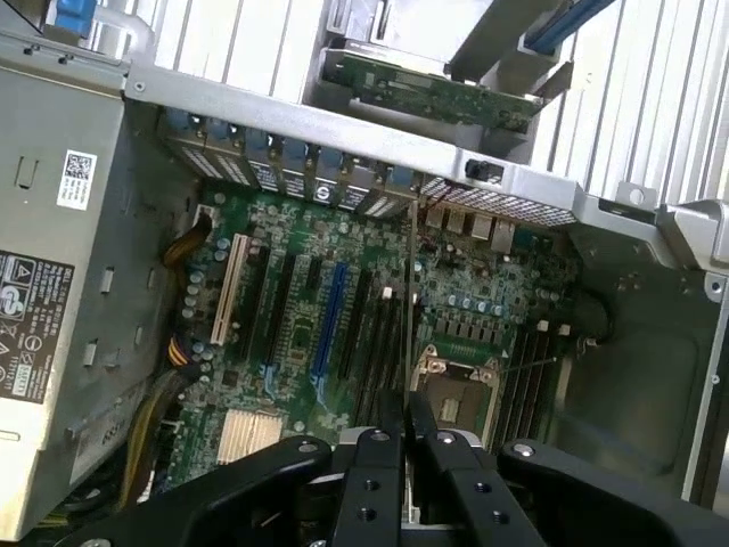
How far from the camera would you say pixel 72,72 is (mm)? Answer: 199mm
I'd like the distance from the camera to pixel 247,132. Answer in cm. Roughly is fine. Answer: 24cm
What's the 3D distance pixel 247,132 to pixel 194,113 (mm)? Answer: 34mm
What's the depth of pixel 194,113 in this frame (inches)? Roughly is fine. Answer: 8in
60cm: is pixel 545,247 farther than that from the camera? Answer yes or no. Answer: no
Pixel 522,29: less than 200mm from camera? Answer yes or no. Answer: no
